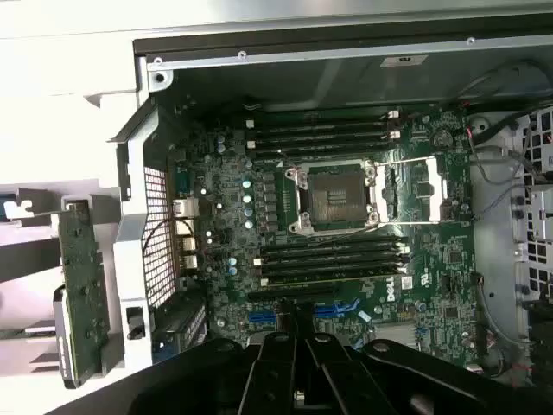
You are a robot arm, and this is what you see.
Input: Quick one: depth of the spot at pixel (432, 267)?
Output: I'd say 0.358 m.
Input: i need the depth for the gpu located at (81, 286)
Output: Approximately 0.307 m.
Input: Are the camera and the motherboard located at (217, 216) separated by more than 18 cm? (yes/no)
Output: Yes.
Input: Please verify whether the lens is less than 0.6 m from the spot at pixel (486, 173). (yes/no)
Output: Yes.
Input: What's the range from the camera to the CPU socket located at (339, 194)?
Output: It's about 0.352 m away.
